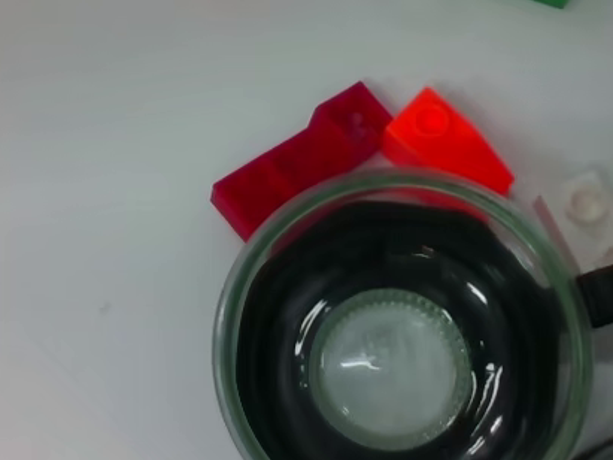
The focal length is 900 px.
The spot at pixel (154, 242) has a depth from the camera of 238 millimeters.
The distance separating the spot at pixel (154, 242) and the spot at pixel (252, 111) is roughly 45 millimeters.
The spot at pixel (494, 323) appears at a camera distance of 219 millimeters.
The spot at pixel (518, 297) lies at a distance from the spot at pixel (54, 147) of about 128 millimeters.
